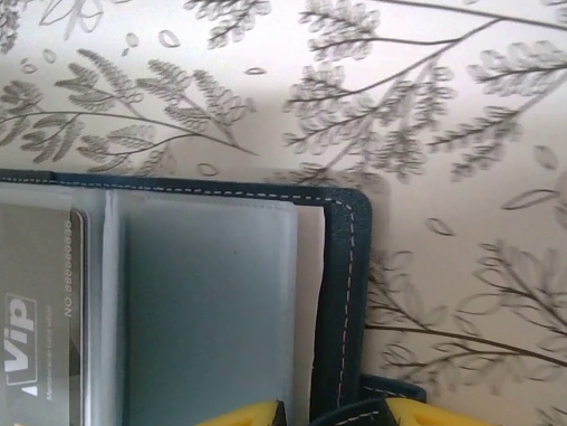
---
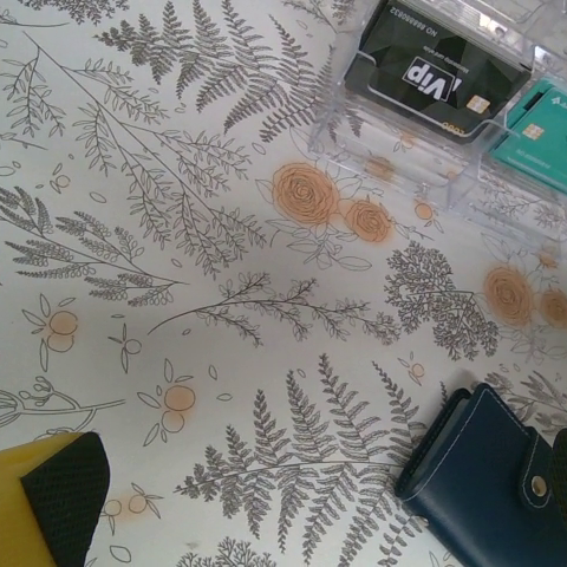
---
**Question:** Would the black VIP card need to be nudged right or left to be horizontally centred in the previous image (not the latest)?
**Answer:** right

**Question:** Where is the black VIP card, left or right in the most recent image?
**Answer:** right

